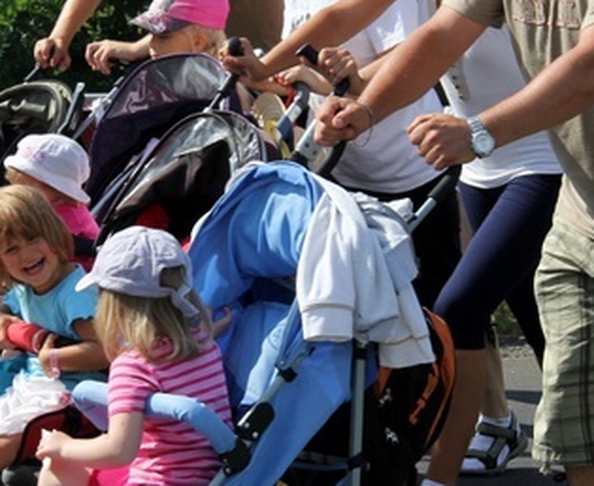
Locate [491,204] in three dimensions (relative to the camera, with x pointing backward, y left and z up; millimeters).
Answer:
(-6770, -592, 118)

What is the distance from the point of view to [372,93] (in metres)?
5.58

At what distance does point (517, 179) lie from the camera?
6.58 m

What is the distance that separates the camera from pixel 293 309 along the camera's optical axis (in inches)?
203

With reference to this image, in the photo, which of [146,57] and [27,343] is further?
[146,57]

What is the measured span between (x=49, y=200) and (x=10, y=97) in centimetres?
139

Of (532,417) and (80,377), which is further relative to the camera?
(532,417)

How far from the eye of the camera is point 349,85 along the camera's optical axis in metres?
5.85

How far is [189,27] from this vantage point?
704cm

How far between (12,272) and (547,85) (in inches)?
64.0

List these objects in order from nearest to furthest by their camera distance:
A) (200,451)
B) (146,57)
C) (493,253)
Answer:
(200,451)
(493,253)
(146,57)

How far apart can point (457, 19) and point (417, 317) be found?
80 cm

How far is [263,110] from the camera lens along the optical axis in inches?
293

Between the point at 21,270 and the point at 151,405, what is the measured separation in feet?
3.26

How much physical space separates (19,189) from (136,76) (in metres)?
0.98

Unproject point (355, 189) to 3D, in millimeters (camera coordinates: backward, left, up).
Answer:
(-6977, -184, 169)

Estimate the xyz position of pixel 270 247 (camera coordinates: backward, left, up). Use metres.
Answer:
(-5.46, 0.06, -0.01)

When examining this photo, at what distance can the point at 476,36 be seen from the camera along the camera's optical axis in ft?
18.3

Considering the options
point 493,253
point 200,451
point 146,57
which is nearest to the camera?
point 200,451

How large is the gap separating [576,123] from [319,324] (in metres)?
0.84

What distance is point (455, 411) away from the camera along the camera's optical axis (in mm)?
6525

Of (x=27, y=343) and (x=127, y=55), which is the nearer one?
(x=27, y=343)

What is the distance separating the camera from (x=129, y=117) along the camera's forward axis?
6723 millimetres
